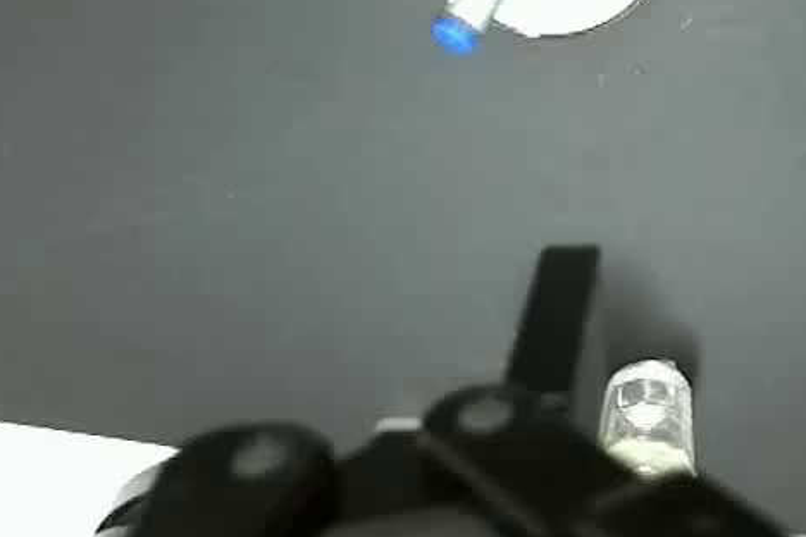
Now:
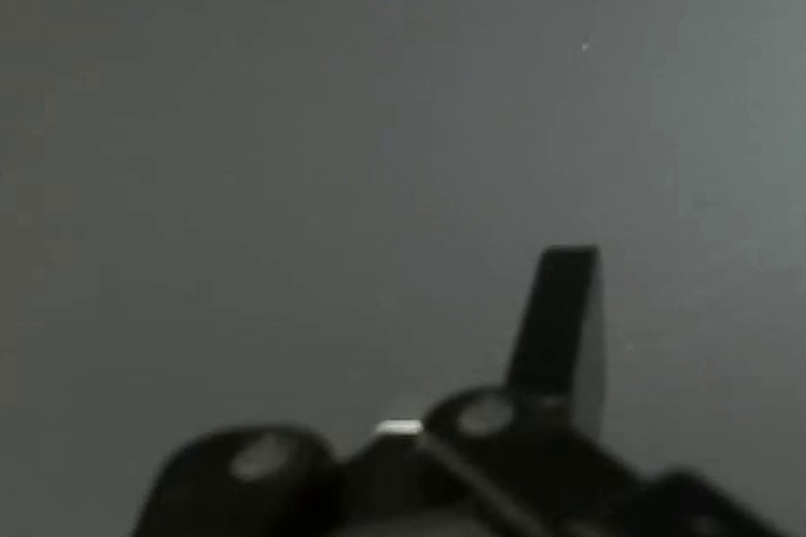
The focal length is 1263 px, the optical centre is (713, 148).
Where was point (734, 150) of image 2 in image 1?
[322, 29]
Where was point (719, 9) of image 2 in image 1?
out of view
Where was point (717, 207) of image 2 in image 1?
[306, 76]
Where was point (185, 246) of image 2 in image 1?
out of view
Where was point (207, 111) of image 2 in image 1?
out of view
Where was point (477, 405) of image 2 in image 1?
on the gripper
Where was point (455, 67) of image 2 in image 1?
out of view
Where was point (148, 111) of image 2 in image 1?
out of view
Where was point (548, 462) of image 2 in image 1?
on the gripper
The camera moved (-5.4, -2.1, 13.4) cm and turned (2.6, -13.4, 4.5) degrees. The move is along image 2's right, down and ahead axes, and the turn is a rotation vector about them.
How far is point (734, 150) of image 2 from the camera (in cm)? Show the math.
Match in image 1: (322, 29)
Lens distortion: small
With the camera's turn undone = (322, 29) rotated by (-2.6, 13.4, -4.5) degrees = (624, 109)
Parallax in x = 624 − 734 = -110 px
Pixels from centre = 624 − 713 = -89 px
Depth = (focal length × move right − pixels from centre × move ahead) ÷ parallax = (1263 × (-5.4) − (-89) × 13.4) ÷ (-110) = (-6820.2 − (-1192.6)) ÷ (-110) = -5627.6 ÷ (-110) = 51.2 cm
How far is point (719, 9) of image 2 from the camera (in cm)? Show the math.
Match in image 1: out of view, so can't triangulate
Estimated depth ≈ 47.2 cm
